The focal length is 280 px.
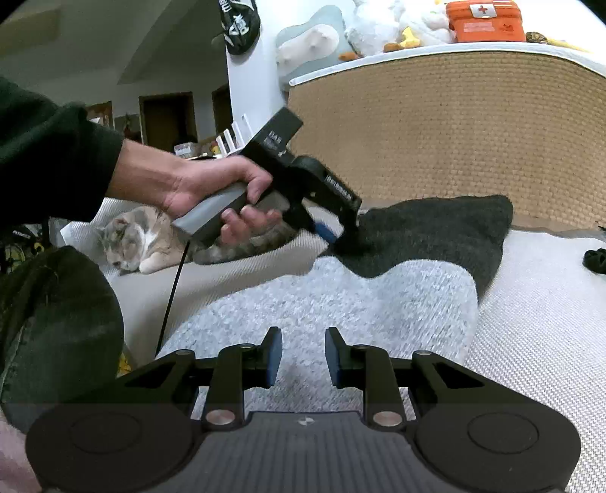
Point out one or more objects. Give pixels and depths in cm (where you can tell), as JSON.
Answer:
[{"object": "woven tan wall", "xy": [454, 128], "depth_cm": 51.8}, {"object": "orange first-aid box", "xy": [486, 21]}, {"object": "pale ribbed cover", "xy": [537, 303], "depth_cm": 21.4}]

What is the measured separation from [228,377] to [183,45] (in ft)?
13.41

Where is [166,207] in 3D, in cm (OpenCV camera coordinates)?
(-13.7, -6.2, 25.9)

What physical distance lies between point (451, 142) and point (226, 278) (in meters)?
0.56

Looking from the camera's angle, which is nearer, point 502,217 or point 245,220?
point 245,220

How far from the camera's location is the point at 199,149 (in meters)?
1.15

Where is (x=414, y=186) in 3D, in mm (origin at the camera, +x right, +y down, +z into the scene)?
(270, -199, 621)

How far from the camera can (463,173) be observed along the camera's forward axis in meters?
0.53

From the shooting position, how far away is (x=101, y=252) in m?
0.48

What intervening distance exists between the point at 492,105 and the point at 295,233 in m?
0.53

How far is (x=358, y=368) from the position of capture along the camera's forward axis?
0.294 feet

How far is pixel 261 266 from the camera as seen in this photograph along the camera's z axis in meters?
0.44

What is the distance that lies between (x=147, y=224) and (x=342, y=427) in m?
0.55

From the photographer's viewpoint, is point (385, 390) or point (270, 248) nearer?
point (385, 390)

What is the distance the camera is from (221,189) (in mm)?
271

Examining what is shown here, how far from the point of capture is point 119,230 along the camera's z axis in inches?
18.08

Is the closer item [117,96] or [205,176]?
[205,176]

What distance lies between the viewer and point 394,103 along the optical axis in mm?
601
